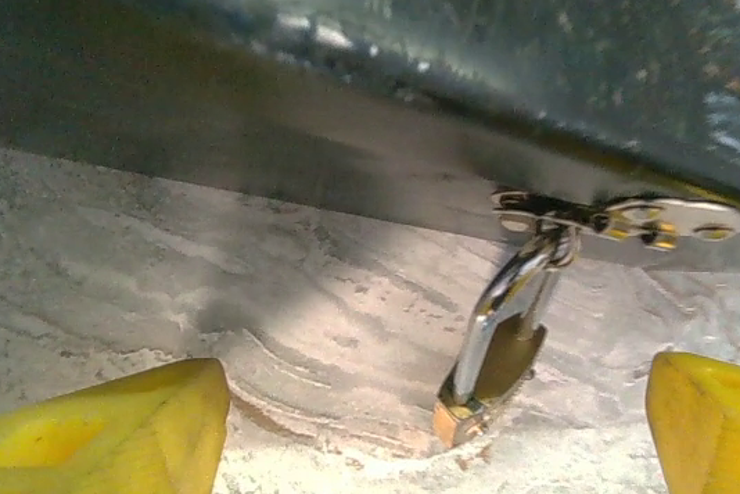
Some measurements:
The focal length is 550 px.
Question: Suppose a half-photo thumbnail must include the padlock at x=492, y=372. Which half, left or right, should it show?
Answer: Right.

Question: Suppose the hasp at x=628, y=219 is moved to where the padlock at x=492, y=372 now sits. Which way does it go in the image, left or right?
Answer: Left.

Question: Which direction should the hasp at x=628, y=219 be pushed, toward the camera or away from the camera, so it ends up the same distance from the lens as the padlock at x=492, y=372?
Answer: Away from the camera.

